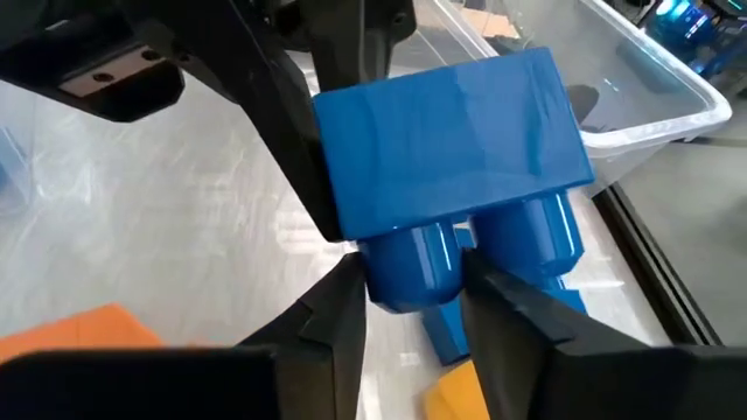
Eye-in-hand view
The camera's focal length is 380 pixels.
### Report the longest visible dimension of the blue block at (452, 139). (Unit: millimetres) Number only.
62

### With the gripper opened to 75 mm, will the blue block at (452, 139) fit between the fingers?
Yes.

### Say the depth of the orange block at (105, 327). (Unit: millimetres) Number only.
212

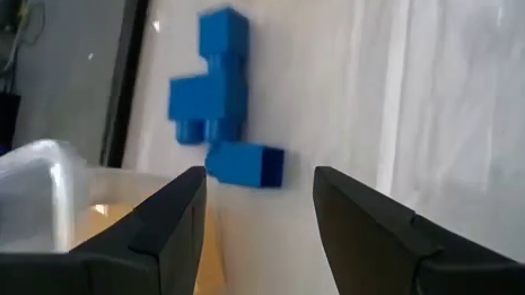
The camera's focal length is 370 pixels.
### Say the depth of the blue block at (242, 163). (Unit: millimetres) Number only.
263

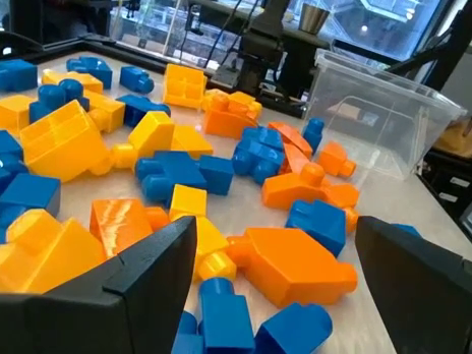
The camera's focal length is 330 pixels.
### Say the depth of the orange block at (293, 271). (Unit: millimetres) Number only.
267

